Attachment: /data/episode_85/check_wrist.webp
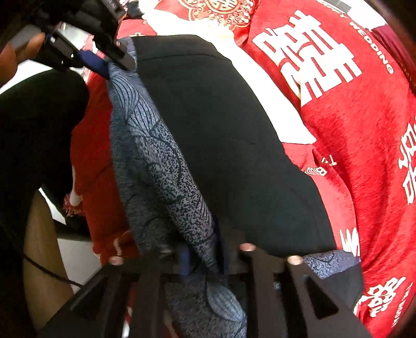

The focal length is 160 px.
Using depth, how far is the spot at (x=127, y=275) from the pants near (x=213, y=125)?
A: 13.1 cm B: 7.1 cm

A: 13.1 cm

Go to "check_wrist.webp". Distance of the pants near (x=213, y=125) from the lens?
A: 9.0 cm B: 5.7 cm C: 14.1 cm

C: 14.1 cm

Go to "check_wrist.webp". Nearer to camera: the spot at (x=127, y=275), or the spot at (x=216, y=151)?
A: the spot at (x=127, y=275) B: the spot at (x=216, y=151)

A: the spot at (x=127, y=275)

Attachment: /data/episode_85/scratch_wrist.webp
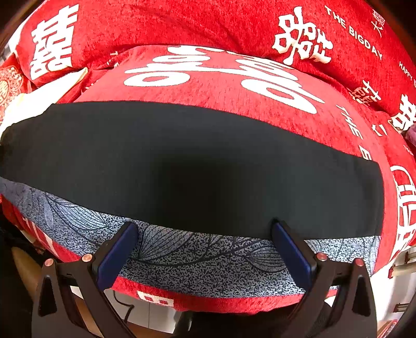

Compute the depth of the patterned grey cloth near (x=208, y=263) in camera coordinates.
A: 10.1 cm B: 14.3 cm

A: 10.1 cm

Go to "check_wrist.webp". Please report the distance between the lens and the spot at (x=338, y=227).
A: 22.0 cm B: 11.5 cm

A: 22.0 cm

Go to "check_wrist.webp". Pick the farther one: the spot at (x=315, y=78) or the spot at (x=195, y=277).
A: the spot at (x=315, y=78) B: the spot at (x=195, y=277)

A: the spot at (x=315, y=78)

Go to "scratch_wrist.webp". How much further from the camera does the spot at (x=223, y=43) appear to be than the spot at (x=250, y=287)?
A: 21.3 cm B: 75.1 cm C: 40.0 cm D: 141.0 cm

A: 21.3 cm

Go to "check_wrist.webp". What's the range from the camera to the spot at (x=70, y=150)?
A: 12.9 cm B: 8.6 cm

A: 12.9 cm

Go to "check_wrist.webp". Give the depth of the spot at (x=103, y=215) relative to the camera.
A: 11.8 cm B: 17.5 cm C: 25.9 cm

A: 11.8 cm

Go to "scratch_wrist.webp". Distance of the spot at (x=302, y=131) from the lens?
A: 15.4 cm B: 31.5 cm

A: 15.4 cm

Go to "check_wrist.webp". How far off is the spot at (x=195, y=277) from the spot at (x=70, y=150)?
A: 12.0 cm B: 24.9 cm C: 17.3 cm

C: 17.3 cm

